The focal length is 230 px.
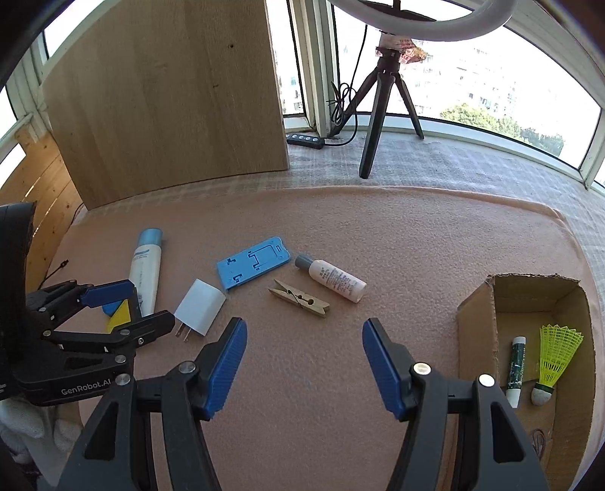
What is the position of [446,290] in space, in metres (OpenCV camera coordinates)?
(0.146, 0.029, 0.206)

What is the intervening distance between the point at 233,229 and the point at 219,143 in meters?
0.15

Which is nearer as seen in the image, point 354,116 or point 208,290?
point 208,290

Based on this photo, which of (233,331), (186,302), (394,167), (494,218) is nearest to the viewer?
(233,331)

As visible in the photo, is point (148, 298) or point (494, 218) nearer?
point (148, 298)

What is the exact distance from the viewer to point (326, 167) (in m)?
0.33

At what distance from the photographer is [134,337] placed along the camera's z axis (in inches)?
4.64

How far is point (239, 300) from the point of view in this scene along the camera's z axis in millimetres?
229

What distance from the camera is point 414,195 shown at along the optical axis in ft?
0.92

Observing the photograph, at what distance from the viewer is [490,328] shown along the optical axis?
123mm

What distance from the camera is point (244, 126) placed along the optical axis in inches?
11.30

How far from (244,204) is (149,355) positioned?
0.23m

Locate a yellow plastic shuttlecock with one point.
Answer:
[556, 351]

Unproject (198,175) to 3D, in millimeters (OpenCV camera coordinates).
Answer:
(-180, -148, 351)

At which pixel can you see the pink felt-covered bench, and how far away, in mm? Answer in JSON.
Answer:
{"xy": [378, 234], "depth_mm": 252}

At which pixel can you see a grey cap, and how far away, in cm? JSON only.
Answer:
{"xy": [304, 261], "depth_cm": 22.8}

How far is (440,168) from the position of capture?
315 millimetres

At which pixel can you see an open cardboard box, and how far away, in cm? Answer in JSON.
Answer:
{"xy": [476, 302], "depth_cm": 15.2}

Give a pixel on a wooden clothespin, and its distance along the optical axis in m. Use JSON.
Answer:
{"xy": [298, 298], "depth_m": 0.211}

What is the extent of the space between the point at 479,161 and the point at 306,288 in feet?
1.35

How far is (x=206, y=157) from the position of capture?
1.067 feet

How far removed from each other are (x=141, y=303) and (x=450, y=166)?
48.9 cm
